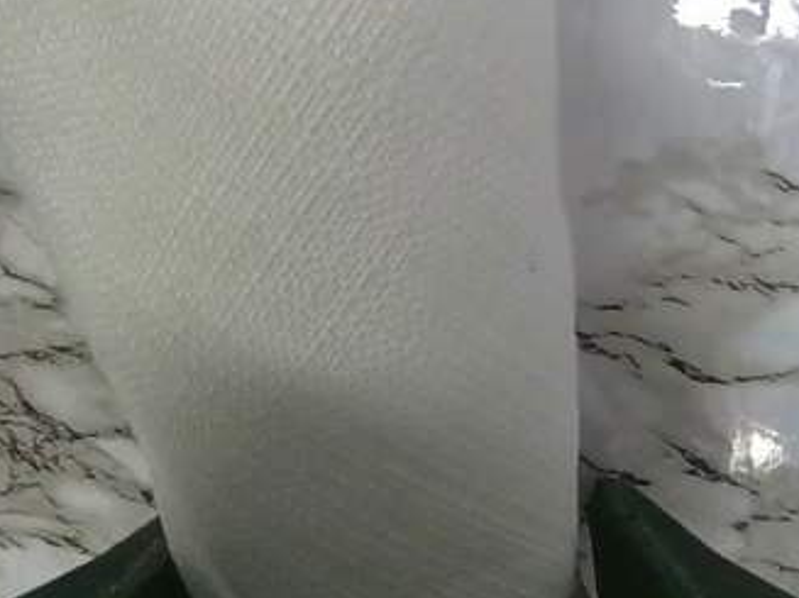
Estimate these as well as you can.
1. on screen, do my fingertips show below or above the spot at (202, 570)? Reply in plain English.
The fingertips appear above the spot at (202, 570) in the frame.
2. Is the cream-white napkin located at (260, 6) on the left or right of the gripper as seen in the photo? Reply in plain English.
Going by the photo, left.
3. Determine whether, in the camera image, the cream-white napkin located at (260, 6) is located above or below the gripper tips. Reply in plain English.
In the camera image, the cream-white napkin located at (260, 6) is above the gripper tips.
